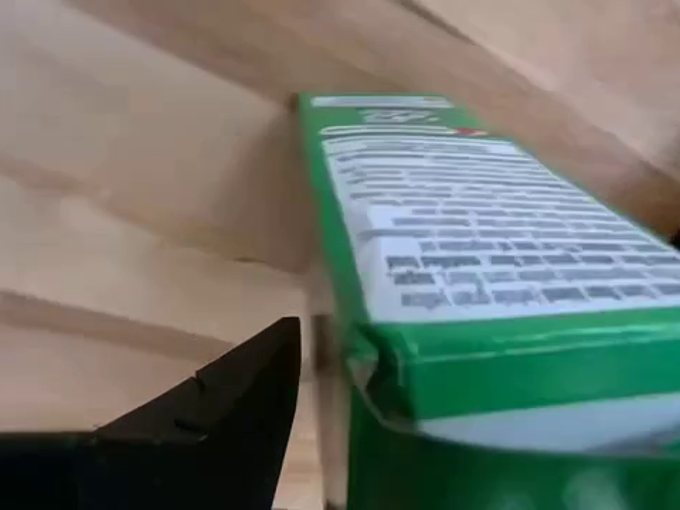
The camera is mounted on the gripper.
lateral move to align with the green carton at pixel (551, 367) (mm) ... right: 8
